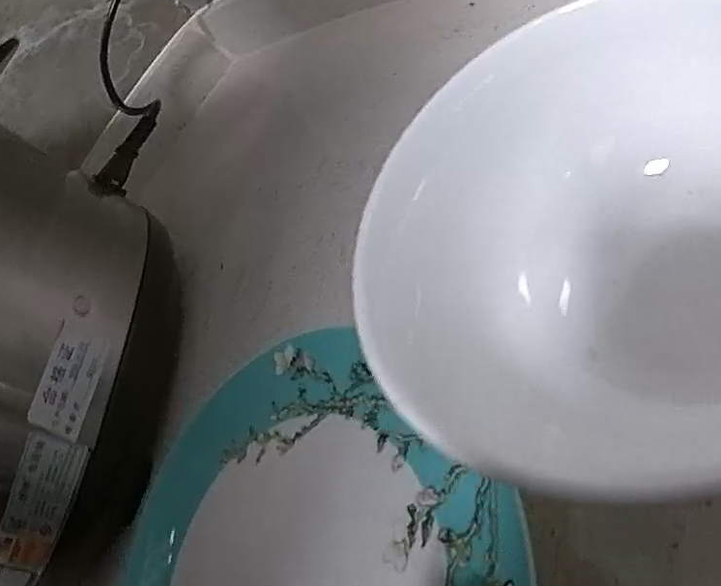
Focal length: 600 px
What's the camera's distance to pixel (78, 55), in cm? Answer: It's 44.5cm away.
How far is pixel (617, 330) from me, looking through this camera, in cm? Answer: About 13.0cm from the camera.
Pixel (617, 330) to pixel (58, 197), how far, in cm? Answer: Looks like 24.4cm.
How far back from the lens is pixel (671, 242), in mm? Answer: About 132mm.
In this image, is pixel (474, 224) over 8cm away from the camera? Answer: Yes.
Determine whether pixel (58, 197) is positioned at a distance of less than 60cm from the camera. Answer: Yes.
